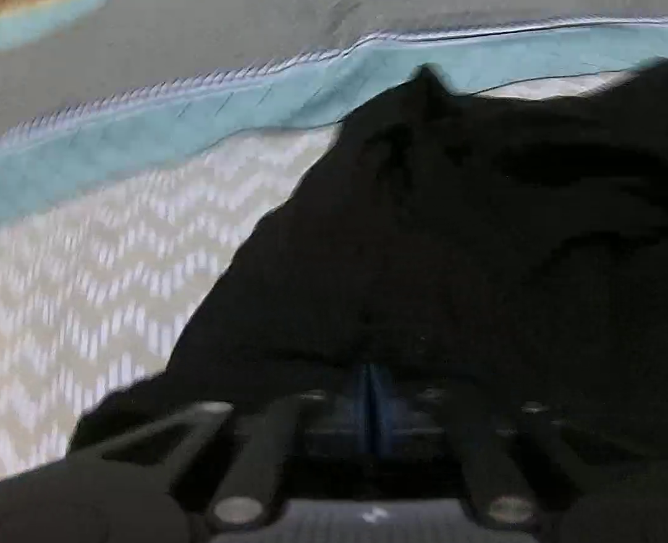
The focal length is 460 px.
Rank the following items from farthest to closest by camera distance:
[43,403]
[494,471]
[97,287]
1. [97,287]
2. [43,403]
3. [494,471]

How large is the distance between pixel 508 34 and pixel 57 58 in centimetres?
48.2

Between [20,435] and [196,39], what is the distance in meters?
0.370

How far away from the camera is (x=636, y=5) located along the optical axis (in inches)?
13.78

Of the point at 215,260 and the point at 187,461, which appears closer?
the point at 187,461

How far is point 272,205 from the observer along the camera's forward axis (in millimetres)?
271

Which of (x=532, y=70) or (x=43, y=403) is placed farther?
(x=532, y=70)

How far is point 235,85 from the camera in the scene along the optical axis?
35.8 cm

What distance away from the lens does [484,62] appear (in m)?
0.341

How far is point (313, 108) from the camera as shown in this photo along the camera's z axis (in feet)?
1.104

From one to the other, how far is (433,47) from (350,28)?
3.11 inches

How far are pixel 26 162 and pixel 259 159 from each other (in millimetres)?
247

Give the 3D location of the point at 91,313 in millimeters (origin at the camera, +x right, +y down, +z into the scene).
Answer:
(-138, 24, 233)

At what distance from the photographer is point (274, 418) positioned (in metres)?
0.088

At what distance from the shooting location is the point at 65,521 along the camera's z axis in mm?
52

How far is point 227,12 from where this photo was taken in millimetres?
403

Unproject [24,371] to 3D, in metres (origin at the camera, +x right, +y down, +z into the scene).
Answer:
(-0.178, 0.057, 0.213)
